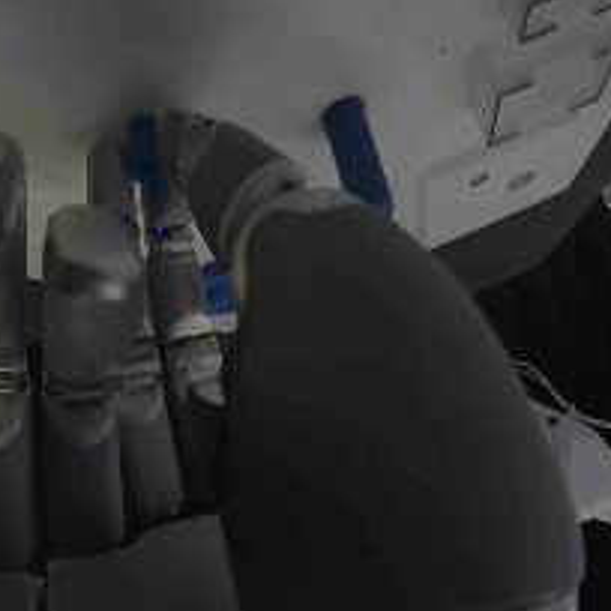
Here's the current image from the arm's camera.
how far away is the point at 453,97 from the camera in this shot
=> Around 18.0 cm.
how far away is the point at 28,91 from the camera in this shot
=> Around 8.8 cm.
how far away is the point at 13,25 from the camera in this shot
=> Around 7.0 cm.
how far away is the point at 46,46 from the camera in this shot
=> Around 8.0 cm.
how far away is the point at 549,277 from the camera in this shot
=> Around 132.5 cm.
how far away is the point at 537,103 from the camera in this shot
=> Around 16.5 cm.
